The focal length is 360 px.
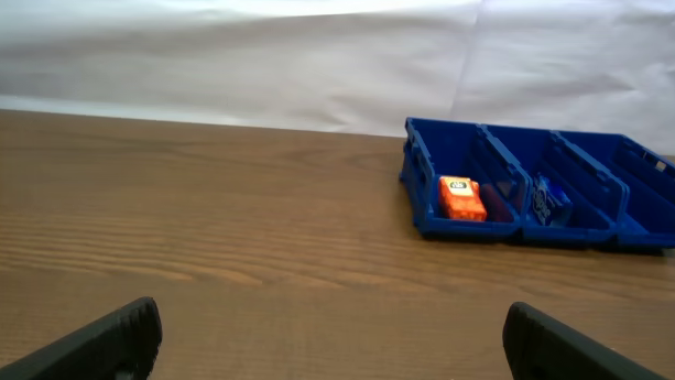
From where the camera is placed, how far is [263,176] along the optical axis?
47.2 cm

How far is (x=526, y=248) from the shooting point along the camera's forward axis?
1.294ft

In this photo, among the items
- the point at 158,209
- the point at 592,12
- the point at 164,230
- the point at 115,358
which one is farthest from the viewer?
the point at 592,12

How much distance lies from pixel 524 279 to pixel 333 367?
21.4 cm

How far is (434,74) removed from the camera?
56.4 centimetres

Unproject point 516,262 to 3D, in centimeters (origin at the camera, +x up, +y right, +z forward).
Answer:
(-7.5, 18.5, 37.3)

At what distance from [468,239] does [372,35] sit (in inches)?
12.92

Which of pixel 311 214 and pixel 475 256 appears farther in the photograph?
pixel 311 214

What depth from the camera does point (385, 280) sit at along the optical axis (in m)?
0.335

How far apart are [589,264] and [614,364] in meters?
0.385

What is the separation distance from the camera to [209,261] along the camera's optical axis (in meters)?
0.332

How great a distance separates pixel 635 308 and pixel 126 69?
71.4 centimetres

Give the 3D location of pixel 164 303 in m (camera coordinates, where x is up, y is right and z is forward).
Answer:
(-0.094, -0.143, 0.288)

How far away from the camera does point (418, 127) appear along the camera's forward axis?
477mm

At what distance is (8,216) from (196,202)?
187 millimetres

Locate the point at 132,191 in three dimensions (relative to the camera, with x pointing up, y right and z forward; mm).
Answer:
(-1, -245, 416)

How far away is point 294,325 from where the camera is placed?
28.3cm

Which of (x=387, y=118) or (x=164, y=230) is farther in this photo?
(x=387, y=118)

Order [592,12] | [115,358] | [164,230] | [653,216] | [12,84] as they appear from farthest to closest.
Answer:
1. [12,84]
2. [592,12]
3. [653,216]
4. [164,230]
5. [115,358]

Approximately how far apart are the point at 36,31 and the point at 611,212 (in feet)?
2.618

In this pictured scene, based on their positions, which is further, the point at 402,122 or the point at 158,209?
the point at 402,122

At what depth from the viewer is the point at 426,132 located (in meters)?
0.481

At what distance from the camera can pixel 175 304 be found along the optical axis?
28.8 centimetres
